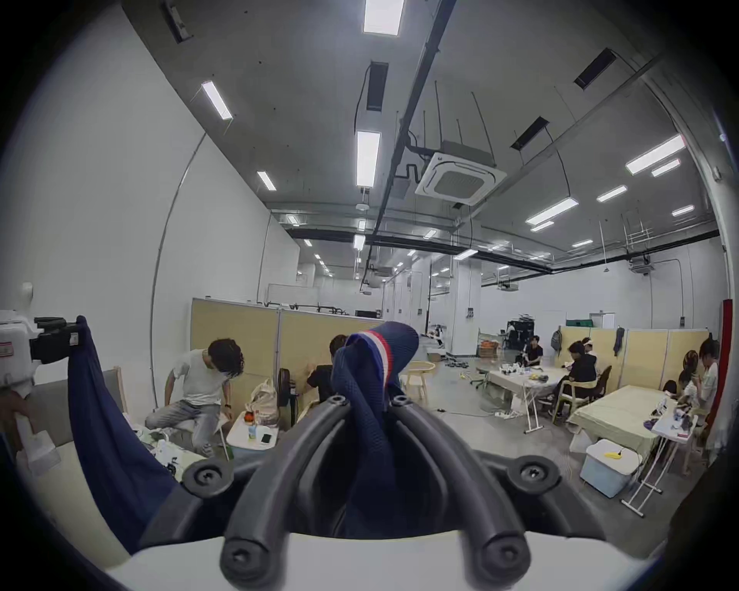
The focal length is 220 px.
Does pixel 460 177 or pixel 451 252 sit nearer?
pixel 460 177

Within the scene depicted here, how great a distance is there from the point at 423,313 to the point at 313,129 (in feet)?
21.244

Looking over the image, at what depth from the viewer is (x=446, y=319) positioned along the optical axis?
25.185ft

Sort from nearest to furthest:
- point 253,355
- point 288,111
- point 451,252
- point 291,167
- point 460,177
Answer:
point 253,355
point 460,177
point 288,111
point 291,167
point 451,252

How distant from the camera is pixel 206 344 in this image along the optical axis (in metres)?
1.787

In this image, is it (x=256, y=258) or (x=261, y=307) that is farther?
(x=256, y=258)

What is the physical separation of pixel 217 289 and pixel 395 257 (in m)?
5.944

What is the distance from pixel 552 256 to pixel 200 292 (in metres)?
10.612

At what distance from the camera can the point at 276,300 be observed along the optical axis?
391.0 centimetres

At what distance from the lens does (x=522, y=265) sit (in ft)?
22.570

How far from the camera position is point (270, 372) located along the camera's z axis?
1.894m

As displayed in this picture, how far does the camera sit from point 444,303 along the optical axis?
25.681ft

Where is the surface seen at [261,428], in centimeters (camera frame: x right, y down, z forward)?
(-94.8, 115.9, 153.6)

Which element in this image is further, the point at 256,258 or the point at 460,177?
the point at 256,258

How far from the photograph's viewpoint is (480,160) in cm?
218.8

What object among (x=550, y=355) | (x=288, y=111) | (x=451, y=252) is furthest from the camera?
(x=451, y=252)

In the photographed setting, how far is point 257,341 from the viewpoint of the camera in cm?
190.4

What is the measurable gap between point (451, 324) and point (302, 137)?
23.832 ft

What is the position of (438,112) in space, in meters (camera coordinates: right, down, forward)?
(1.293, -3.450, 3.051)

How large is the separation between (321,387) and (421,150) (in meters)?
2.824

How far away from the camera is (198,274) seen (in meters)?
1.901

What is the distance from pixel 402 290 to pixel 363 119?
17.480 feet

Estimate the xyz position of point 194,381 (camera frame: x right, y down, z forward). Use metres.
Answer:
(-1.253, 0.612, 1.165)
